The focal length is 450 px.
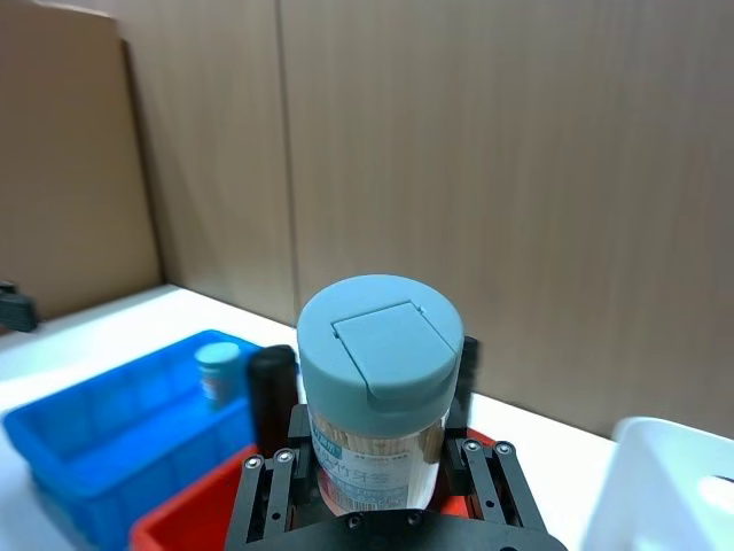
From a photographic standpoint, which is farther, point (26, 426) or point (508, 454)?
point (26, 426)

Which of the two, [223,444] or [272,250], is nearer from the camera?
[223,444]

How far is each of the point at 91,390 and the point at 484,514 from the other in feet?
1.607

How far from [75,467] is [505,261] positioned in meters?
0.509

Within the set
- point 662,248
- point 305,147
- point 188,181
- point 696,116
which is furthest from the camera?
point 188,181

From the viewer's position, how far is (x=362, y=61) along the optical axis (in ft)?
1.804

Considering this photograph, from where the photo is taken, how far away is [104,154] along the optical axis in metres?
0.819

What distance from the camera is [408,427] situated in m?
0.121

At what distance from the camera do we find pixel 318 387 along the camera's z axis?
0.120 metres

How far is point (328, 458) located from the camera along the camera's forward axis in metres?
0.138

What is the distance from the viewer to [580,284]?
0.470 meters

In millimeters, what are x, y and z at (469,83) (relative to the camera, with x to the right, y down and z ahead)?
(112, -206, 481)

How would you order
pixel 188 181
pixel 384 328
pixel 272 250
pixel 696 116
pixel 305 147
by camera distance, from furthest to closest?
pixel 188 181, pixel 272 250, pixel 305 147, pixel 696 116, pixel 384 328

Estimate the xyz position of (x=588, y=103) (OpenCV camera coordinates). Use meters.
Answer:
(0.210, -0.162, 0.420)

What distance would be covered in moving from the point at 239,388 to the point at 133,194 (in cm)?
55.2

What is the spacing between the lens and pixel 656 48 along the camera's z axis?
378mm

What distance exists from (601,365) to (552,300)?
0.281 feet

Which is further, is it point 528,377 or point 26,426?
point 528,377

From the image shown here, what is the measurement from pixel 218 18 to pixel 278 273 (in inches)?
15.47

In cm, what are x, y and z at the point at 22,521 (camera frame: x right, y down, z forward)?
(-30.3, 21.7, 39.7)

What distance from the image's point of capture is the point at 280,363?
335mm

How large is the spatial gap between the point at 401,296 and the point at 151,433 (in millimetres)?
481

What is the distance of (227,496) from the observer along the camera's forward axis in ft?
1.190
